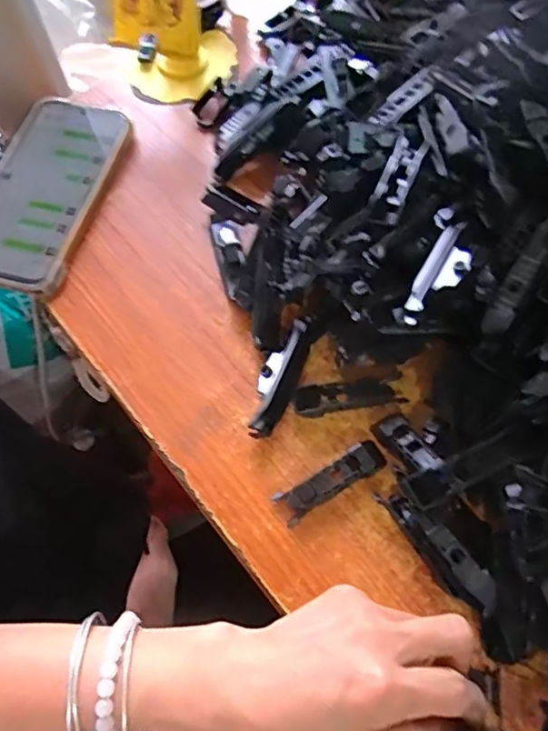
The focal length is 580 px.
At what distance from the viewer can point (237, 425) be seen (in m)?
0.355

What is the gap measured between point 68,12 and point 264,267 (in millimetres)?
463

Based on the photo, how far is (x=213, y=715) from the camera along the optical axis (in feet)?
0.818

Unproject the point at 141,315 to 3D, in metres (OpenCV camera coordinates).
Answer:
(-0.089, -0.034, 0.392)

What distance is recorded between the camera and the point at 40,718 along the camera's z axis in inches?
11.09

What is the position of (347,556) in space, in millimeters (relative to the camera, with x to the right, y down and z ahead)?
(40, 105, 315)

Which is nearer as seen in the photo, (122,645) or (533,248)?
(122,645)

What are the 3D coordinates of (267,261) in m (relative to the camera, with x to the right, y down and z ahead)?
(-0.004, -0.067, 0.376)

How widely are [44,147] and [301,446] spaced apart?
306 mm

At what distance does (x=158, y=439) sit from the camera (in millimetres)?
351

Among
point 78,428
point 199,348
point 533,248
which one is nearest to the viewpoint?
point 533,248

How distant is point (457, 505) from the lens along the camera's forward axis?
327mm

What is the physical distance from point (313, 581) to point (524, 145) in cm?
26.6

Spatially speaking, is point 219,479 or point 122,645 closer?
point 122,645

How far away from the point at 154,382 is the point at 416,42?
311 mm

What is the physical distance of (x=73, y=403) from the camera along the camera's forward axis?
2.340 feet

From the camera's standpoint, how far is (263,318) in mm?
367

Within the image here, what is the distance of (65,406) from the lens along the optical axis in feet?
2.330

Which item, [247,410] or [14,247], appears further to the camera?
[14,247]

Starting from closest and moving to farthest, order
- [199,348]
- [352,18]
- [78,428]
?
1. [199,348]
2. [352,18]
3. [78,428]

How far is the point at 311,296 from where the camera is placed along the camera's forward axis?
1.291 feet

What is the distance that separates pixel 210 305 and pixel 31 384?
32.3 cm
